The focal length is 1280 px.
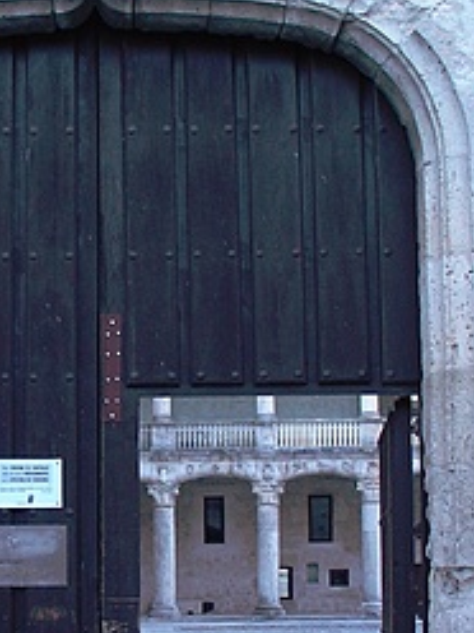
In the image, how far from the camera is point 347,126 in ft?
15.1

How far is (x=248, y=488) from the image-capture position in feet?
125

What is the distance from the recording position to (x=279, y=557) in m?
37.5

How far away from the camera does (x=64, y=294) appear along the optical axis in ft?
14.4

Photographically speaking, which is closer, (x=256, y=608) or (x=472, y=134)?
(x=472, y=134)

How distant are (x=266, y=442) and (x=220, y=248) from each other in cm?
3254

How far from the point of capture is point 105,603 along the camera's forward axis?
4.21 meters

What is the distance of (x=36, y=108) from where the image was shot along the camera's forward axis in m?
4.54

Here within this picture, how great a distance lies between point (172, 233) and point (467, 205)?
98 cm

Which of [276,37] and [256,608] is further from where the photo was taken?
[256,608]

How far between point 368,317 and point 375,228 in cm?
31

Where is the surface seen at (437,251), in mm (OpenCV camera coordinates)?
(645, -204, 4300)

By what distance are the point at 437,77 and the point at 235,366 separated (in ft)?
3.72

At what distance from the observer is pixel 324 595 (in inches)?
1495

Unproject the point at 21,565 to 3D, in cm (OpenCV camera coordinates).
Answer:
(-72, 83, 419)

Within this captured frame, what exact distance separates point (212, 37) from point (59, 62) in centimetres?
54

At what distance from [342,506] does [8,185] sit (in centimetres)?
3526

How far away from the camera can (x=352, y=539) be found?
38.6 m

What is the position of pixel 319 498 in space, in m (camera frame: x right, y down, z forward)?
(2.52, 5.53, 38.93)

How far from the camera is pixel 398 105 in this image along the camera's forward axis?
179 inches

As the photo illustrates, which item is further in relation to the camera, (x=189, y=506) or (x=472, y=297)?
(x=189, y=506)
